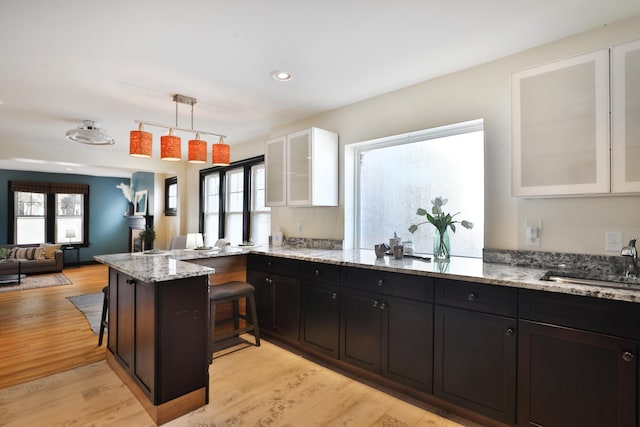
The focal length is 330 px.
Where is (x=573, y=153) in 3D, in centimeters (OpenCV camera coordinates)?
(145, -34, 187)

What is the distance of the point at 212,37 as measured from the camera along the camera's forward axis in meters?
2.13

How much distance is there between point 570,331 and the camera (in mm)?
1625

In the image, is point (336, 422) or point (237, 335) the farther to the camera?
point (237, 335)

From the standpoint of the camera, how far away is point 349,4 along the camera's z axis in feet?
5.90

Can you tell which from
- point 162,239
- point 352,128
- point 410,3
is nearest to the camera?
point 410,3

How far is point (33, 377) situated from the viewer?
8.37ft

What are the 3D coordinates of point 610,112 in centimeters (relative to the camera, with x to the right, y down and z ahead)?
(156, -54, 175)

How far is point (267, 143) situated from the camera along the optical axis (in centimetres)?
377

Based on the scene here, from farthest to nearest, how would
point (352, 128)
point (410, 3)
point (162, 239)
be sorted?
1. point (162, 239)
2. point (352, 128)
3. point (410, 3)

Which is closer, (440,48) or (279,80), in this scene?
(440,48)

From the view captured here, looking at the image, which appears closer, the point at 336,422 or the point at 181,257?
the point at 336,422

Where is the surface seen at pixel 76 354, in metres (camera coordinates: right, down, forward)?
(-2.22, 1.29, 2.97)

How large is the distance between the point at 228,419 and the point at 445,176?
8.05 ft

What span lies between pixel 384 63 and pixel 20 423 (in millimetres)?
3391

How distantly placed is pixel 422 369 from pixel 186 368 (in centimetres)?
154

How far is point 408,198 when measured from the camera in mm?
3104

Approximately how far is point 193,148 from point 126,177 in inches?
290

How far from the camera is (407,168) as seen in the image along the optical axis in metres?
3.12

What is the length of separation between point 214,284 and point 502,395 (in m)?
2.48

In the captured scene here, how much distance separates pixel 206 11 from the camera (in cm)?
185

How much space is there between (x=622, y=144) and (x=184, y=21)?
2540mm

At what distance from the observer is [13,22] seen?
6.38 ft
